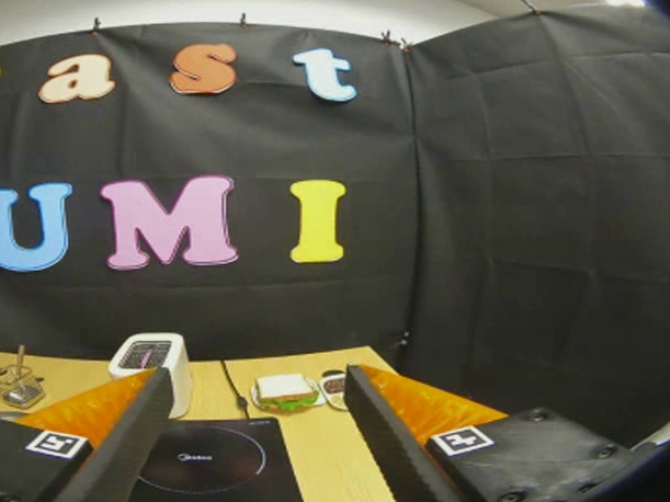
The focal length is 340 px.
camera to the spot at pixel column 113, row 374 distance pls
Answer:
~17.3 in
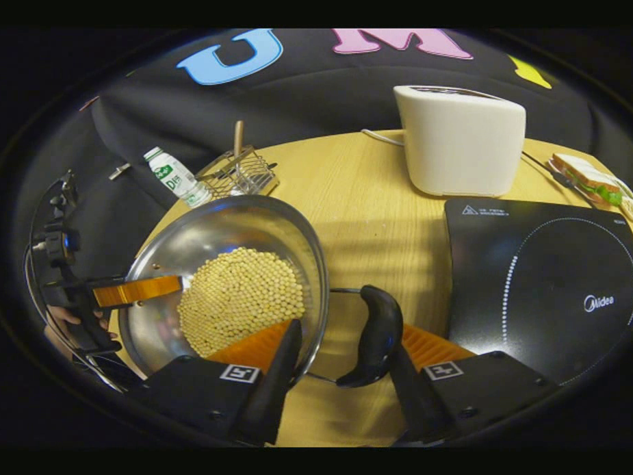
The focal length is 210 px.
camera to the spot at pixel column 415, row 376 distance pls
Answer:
~2.3 in
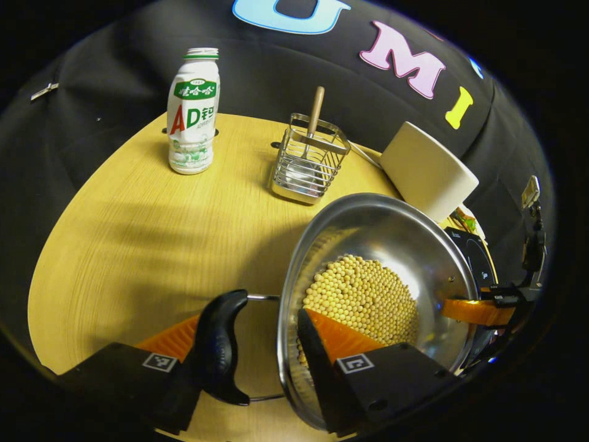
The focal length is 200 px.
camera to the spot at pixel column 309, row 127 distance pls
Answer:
~10.0 in
